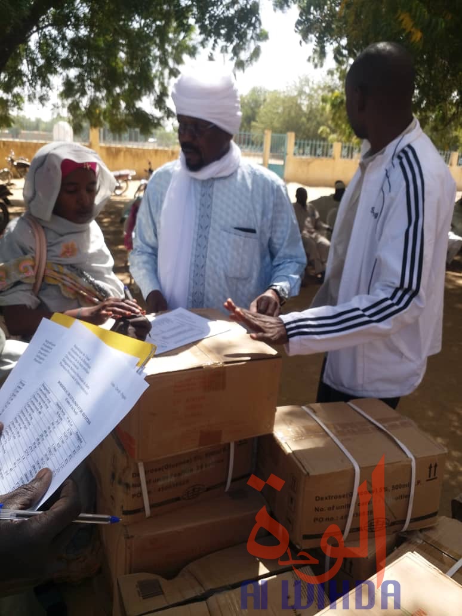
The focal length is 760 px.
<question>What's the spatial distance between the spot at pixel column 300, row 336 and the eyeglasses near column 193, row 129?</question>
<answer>Estimated: 87 centimeters.</answer>
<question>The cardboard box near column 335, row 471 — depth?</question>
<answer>The depth is 195 centimeters.</answer>
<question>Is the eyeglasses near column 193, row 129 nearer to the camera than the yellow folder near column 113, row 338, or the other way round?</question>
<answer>Closer: the yellow folder</answer>
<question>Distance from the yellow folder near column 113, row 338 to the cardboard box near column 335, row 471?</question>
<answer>70 centimeters or so.</answer>
